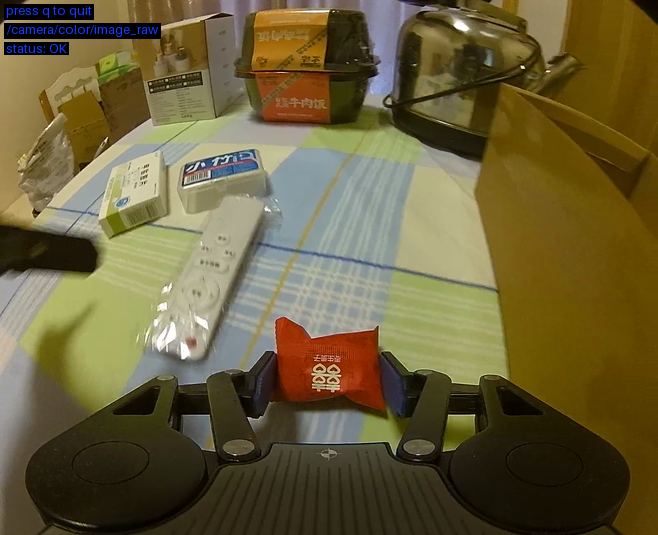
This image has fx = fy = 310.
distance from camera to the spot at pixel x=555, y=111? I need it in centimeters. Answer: 19.3 cm
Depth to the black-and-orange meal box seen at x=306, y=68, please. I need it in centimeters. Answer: 31.5 cm
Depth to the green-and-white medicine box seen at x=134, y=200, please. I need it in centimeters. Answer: 25.0 cm
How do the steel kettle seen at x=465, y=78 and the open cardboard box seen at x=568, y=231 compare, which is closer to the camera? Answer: The open cardboard box
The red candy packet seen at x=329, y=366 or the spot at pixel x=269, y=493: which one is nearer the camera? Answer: The spot at pixel x=269, y=493
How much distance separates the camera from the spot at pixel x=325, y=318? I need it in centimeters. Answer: 19.6 cm
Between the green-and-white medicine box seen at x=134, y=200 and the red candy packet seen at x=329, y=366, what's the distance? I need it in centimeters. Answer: 25.5 cm
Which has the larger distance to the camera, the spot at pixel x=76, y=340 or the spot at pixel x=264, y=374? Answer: The spot at pixel x=76, y=340
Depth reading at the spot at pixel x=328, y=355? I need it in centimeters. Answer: 12.8 cm
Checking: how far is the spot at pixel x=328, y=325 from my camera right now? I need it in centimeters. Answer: 19.3 cm
